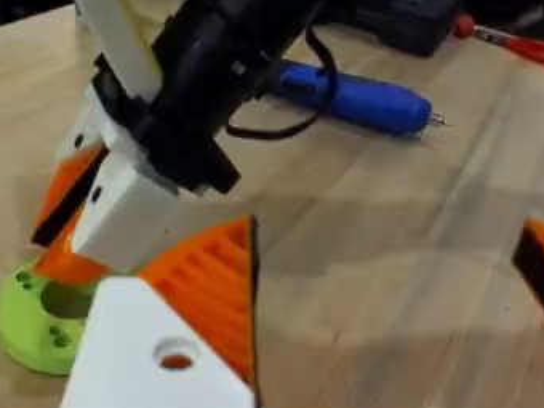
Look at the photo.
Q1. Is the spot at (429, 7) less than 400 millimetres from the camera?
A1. nope

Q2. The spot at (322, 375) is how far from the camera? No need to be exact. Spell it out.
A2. three hundred fifty-three millimetres

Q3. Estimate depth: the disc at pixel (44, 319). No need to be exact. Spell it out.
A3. three hundred twenty-eight millimetres

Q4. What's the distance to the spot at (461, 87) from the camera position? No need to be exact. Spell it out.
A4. seven hundred thirty-seven millimetres

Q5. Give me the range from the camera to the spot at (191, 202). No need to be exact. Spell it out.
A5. four hundred seventy millimetres

